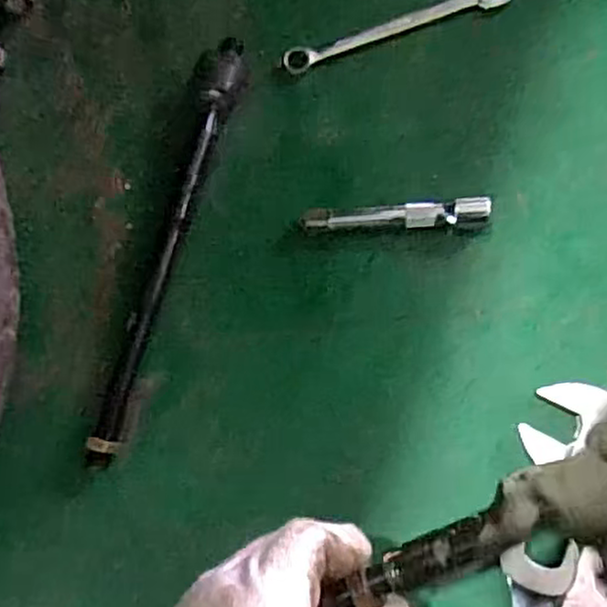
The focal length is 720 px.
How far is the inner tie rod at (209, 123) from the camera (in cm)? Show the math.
Edge pixels: (229, 37), (87, 465)
Physical size ≈ 30.3 cm
Size in the image = √((229 − 87)² + (465 − 37)²) = 451 px
Distance = focal length × physical size ÷ size in the image = 720 × 30.3 ÷ 451 = 48.4 cm
